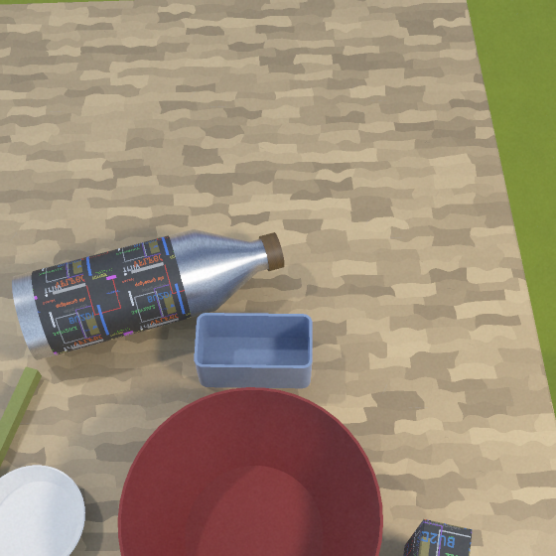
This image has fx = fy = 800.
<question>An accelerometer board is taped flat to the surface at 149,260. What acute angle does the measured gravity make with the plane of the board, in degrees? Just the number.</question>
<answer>87</answer>
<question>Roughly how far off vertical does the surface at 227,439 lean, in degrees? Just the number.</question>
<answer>30</answer>
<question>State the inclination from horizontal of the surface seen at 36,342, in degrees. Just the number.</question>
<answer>64</answer>
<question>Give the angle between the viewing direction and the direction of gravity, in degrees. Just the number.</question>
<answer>29</answer>
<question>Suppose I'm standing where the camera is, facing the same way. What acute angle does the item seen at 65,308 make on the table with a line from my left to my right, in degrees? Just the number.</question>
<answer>17</answer>
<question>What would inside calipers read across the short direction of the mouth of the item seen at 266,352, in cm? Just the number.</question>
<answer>4.1</answer>
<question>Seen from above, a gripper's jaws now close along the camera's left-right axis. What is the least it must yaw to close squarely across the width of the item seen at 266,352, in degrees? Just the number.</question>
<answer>89</answer>
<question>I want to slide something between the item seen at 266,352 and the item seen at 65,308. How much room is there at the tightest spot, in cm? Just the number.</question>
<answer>0.7</answer>
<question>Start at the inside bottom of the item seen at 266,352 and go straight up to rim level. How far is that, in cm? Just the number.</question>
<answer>4.1</answer>
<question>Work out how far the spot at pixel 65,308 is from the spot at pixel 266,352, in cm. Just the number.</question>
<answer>16.3</answer>
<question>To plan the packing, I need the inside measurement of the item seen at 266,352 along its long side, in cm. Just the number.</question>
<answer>8.5</answer>
